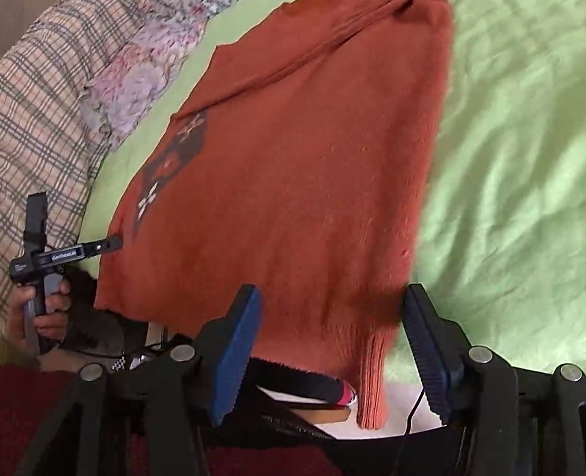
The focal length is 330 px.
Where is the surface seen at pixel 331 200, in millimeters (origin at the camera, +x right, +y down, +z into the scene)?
(20, -19, 168)

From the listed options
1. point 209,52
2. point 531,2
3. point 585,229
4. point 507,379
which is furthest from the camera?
point 209,52

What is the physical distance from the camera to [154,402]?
63 millimetres

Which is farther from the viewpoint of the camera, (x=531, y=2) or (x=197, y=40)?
(x=197, y=40)

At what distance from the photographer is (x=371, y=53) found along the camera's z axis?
21.3 centimetres

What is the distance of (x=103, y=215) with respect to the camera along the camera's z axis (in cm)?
59.3

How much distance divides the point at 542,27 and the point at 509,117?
0.303ft

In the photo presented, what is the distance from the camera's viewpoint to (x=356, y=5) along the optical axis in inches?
11.69

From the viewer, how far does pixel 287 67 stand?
0.267 metres

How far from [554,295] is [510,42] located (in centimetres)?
15.7

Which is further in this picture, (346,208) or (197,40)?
(197,40)

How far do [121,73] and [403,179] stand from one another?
3.145ft

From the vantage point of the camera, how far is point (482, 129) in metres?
0.127

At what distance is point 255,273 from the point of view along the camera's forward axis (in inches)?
7.01

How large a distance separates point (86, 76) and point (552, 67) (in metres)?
1.055

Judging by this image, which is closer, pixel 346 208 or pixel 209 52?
pixel 346 208

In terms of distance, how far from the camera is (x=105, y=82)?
30.11 inches

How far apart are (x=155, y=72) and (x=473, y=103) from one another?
93.4cm

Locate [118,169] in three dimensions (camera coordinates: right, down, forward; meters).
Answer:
(-0.415, -0.148, 0.676)

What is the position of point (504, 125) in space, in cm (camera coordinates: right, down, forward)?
(9.7, -5.1, 12.1)

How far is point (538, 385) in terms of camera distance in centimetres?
5.8

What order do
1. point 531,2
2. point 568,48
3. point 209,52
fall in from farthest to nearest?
point 209,52 > point 531,2 > point 568,48

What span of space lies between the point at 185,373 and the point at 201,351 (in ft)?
0.033
